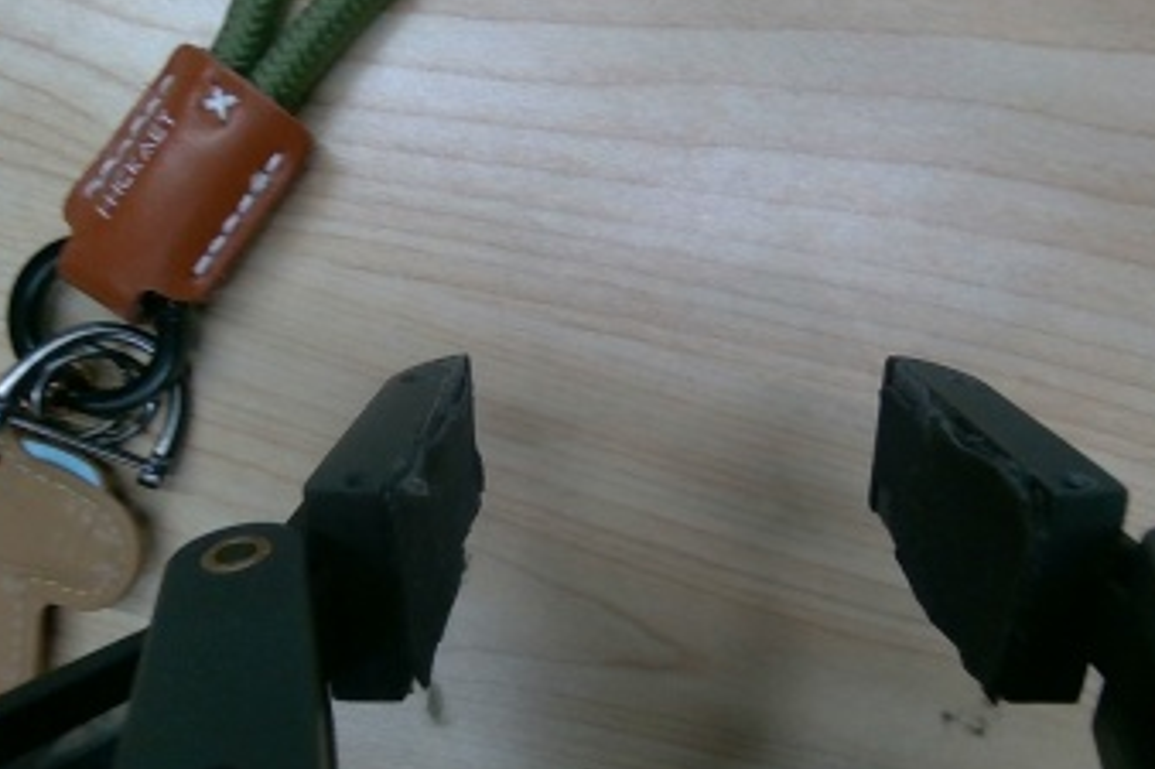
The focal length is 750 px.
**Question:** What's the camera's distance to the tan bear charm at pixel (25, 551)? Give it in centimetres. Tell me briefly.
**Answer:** Depth: 11.4 centimetres.

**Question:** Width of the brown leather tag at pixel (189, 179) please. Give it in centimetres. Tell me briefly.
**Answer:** About 2.4 centimetres, judging by the image.

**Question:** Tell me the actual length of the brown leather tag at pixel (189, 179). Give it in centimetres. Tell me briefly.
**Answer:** Probably 3.8 centimetres.

